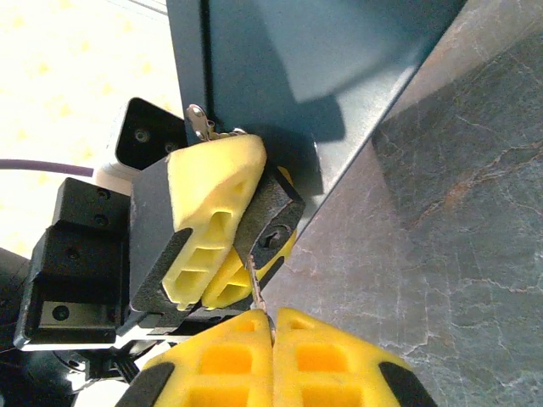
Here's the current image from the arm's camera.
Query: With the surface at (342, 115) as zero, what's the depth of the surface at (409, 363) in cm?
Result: about 6.7 cm
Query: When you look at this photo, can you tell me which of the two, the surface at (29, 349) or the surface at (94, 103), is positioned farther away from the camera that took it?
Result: the surface at (94, 103)
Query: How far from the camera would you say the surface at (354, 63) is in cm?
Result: about 8.5 cm
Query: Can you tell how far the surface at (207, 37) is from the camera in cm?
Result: about 11.1 cm
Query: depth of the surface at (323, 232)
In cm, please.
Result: about 29.8 cm
